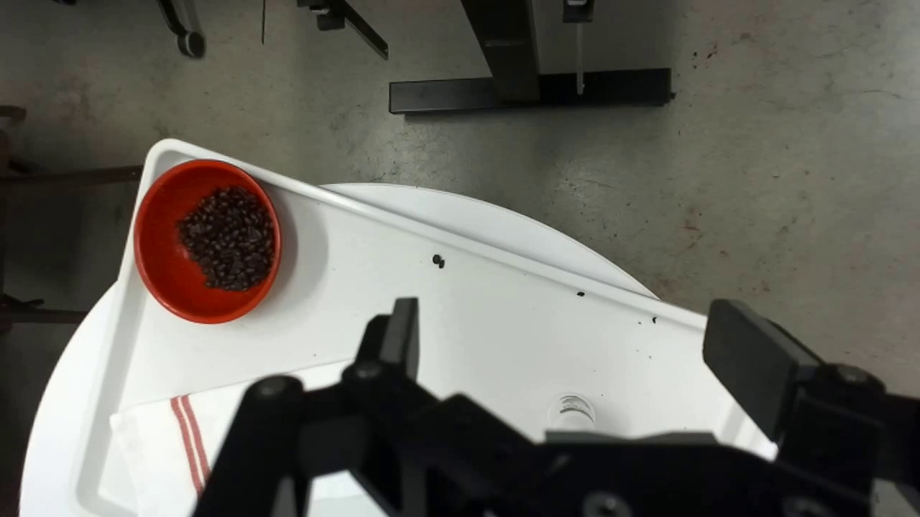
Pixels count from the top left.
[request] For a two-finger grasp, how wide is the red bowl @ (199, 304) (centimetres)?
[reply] approx. 15.2 cm
